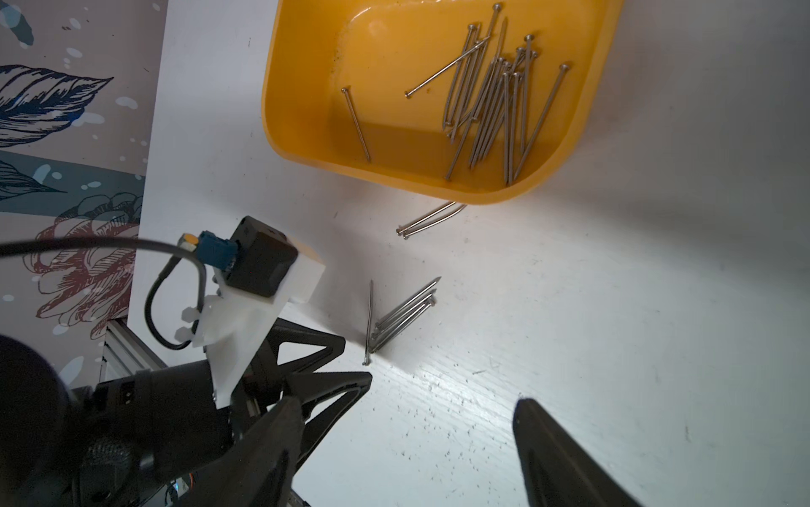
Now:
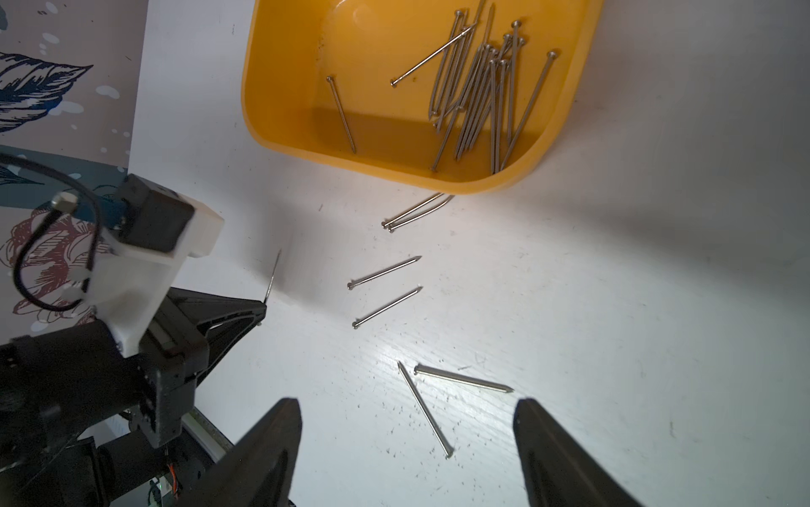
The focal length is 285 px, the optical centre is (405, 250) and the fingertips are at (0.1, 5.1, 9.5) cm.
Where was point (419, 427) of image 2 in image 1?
[434, 430]
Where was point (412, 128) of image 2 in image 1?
[426, 138]
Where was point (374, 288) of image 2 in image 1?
[389, 294]
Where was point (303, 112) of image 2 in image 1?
[320, 123]
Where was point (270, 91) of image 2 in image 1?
[289, 103]
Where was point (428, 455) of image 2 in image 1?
[443, 458]
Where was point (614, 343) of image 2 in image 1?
[628, 348]
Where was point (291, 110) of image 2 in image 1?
[308, 121]
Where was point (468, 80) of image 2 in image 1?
[481, 91]
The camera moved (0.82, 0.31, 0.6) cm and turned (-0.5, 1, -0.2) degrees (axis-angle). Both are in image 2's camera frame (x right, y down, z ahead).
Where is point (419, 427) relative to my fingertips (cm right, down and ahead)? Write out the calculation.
In image 1: (434, 430)
Lens distortion: small
Without the rotation = (434, 430) rotated by (0.5, -1, 0.2) degrees = (428, 426)
Parallax in x = 428 − 419 = 9 px, too small to triangulate
Estimated depth ≈ 23.1 cm
Right of the camera ≈ 1.2 cm
Down from the camera ≈ 13.4 cm
From the fingertips = (right, down, depth) − fingertips = (1.2, 13.4, 23.1) − (0.1, 5.1, 9.5) = (1.1, 8.3, 13.6) cm
Is that point where the fingertips would close? no
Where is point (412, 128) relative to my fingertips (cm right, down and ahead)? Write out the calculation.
In image 1: (426, 138)
Lens distortion: small
Without the rotation = (426, 138) rotated by (0.5, -1, 0.2) degrees = (421, 135)
Parallax in x = 421 − 412 = 9 px, too small to triangulate
Estimated depth ≈ 23.2 cm
Right of the camera ≈ 0.6 cm
Down from the camera ≈ -9.3 cm
From the fingertips = (right, down, depth) − fingertips = (0.6, -9.3, 23.2) − (0.1, 5.1, 9.5) = (0.5, -14.4, 13.7) cm
Is that point where the fingertips would close? no
